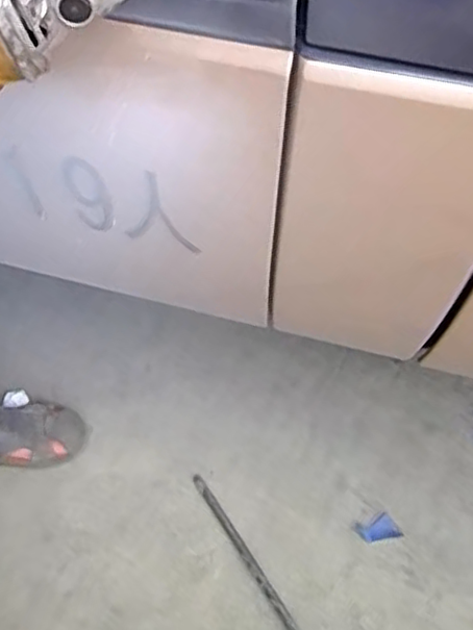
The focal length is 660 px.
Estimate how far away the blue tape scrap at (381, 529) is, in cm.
96.2
